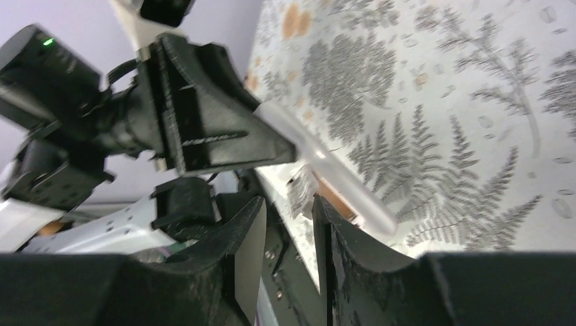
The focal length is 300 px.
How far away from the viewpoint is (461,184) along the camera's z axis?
0.188 meters

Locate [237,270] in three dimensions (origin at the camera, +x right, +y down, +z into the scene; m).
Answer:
(-0.013, 0.027, 0.075)

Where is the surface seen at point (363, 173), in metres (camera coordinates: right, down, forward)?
(0.069, 0.009, 0.271)

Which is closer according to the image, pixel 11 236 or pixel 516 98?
pixel 516 98

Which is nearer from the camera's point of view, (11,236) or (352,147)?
(352,147)

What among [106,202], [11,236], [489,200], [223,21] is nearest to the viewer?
[489,200]

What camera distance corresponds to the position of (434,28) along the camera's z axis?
20.9 centimetres

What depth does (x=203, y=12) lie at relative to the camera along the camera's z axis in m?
0.561

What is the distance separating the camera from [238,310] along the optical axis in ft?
0.246

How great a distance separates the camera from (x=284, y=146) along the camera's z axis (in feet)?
0.656

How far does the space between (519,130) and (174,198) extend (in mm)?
373

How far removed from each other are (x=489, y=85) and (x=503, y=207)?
0.072 m

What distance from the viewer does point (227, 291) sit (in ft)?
0.209

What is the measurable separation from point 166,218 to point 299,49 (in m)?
0.275

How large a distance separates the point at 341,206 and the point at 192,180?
0.277m

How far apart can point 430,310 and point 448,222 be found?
0.620 feet

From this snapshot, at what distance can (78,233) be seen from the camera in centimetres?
40.4

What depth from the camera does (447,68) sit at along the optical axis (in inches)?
7.87

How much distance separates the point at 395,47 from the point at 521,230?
15.9cm

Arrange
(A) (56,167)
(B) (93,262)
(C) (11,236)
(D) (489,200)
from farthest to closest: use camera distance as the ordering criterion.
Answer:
(C) (11,236)
(A) (56,167)
(D) (489,200)
(B) (93,262)

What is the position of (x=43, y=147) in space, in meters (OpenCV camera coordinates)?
(-0.214, -0.013, 0.260)

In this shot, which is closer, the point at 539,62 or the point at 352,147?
the point at 539,62

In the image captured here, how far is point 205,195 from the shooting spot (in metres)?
0.414
